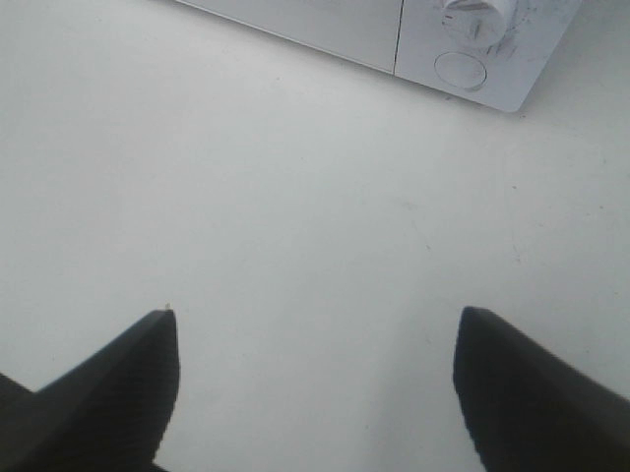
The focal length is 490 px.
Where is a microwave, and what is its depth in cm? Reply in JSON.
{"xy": [482, 51], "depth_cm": 31.2}
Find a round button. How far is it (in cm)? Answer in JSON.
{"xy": [463, 71], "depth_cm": 33.7}
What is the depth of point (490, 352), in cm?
10.0
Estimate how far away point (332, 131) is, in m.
0.385
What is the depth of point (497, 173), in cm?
36.1
